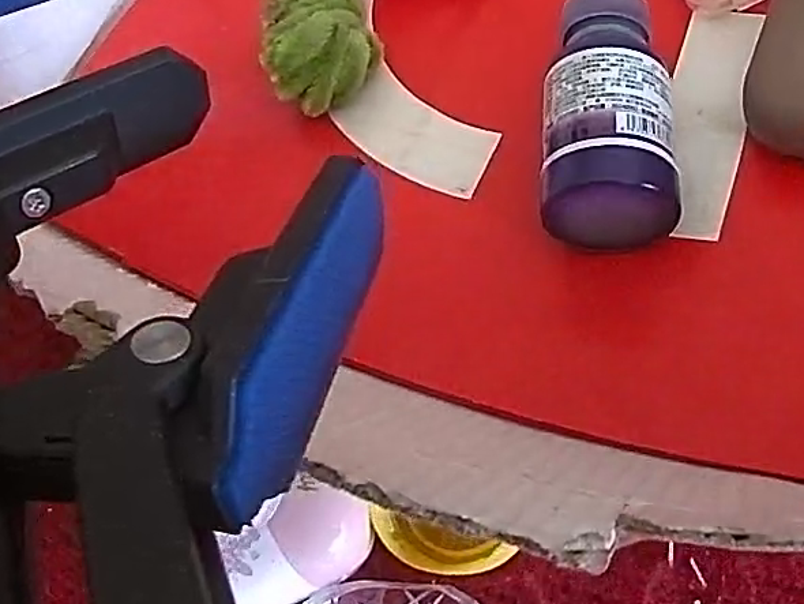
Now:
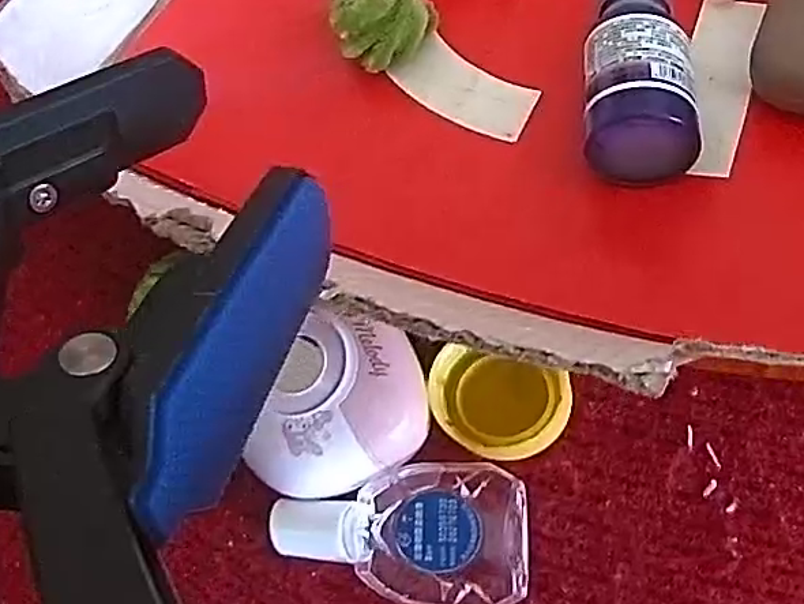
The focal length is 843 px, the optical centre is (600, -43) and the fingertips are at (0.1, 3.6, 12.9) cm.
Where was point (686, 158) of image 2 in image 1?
[664, 222]
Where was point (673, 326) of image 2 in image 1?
[647, 435]
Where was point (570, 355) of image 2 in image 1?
[504, 508]
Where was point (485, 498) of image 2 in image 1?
out of view
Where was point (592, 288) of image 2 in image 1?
[552, 383]
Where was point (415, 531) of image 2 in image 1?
out of view
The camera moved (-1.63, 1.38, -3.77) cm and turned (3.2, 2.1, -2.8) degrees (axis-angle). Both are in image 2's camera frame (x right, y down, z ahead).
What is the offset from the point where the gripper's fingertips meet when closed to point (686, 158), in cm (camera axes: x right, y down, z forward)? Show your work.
Same point in image 1: (664, 222)
Lens distortion: small
Corrected for the turn = (664, 222) rotated by (-3.2, -2.1, 2.8) degrees = (620, 276)
Parallax in y = 276 - 158 = 118 px
Pixels from centre = 276 - (-43) = 319 px
Depth = (focal length * move down - pixels from centre * move ahead) / parallax = (843 * 1.38 - 319 * (-3.77)) / 118 = (1163.34 - (-1202.63)) / 118 = 2365.97 / 118 = 20.1 cm
Right of the camera = (x - centre x) * depth / focal length = (686 - 600) * 20.1 / 843 = 2.1 cm
Down from the camera = (y - centre y) * depth / focal length = (158 - (-43)) * 20.1 / 843 = 4.8 cm
From the fingertips = (right, down, depth) - fingertips = (2.1, 4.8, 20.1) - (0.1, 3.6, 12.9) = (2.0, 1.2, 7.2) cm
Between the fingers? no
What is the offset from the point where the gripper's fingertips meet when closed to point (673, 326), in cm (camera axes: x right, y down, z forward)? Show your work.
Same point in image 1: (647, 435)
Lens distortion: too large to triangulate
Estimated depth ~ 16.8 cm
Right of the camera ~ 1.6 cm
Down from the camera ~ 7.9 cm
From the fingertips = (right, down, depth) - fingertips = (1.6, 7.9, 16.8) - (0.1, 3.6, 12.9) = (1.5, 4.3, 3.9) cm
Between the fingers? no
